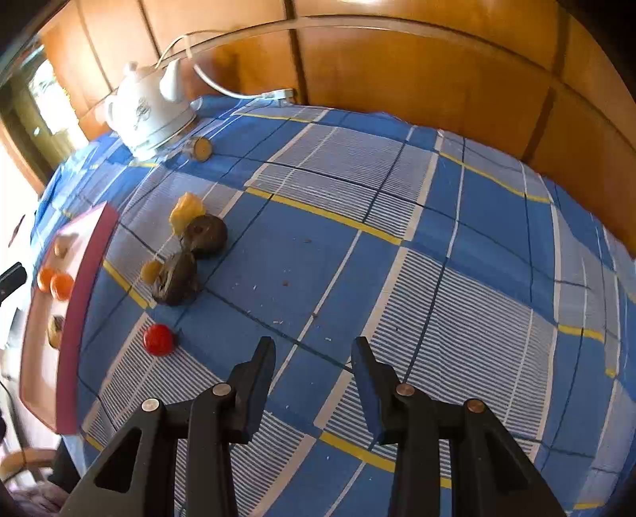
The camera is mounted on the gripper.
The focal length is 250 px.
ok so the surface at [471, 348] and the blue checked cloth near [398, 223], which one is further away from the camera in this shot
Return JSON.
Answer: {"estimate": "blue checked cloth near [398, 223]"}
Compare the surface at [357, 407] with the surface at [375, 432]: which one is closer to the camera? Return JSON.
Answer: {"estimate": "surface at [375, 432]"}
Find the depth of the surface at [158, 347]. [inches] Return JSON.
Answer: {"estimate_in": 6.0}
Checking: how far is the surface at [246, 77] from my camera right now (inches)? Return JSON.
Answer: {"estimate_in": 13.4}
